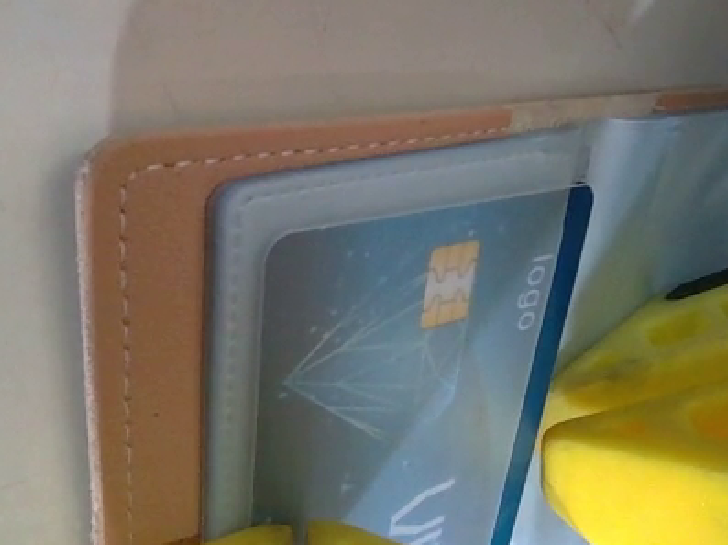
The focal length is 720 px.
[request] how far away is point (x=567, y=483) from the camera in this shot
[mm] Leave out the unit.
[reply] 120
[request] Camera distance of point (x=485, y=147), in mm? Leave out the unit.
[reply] 94
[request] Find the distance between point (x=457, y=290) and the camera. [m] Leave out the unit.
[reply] 0.099
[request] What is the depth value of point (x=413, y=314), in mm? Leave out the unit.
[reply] 95
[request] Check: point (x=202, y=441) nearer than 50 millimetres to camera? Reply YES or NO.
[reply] NO
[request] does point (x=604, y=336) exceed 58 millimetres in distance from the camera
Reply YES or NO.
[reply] YES
